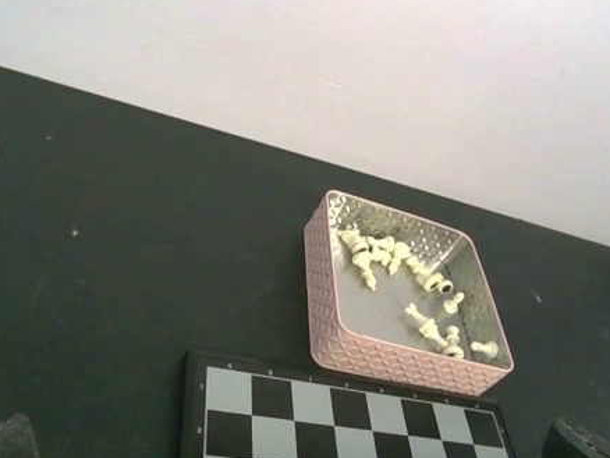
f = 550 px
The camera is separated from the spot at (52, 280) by 389 millimetres.
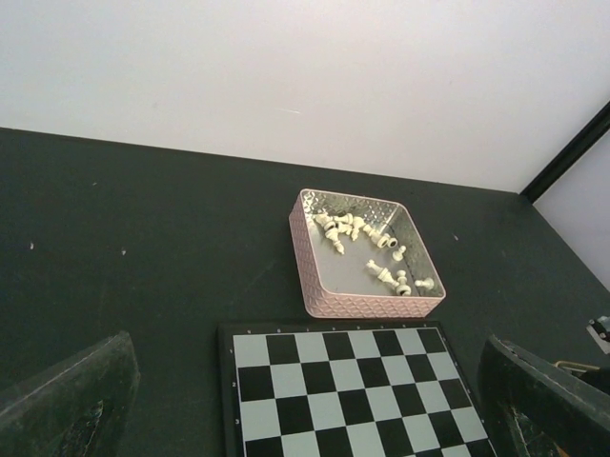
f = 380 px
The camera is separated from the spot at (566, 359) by 527 millimetres.
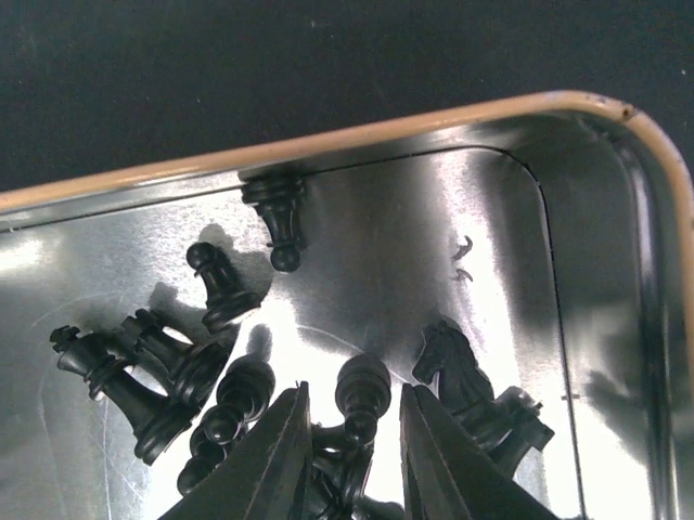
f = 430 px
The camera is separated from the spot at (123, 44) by 119 millimetres.
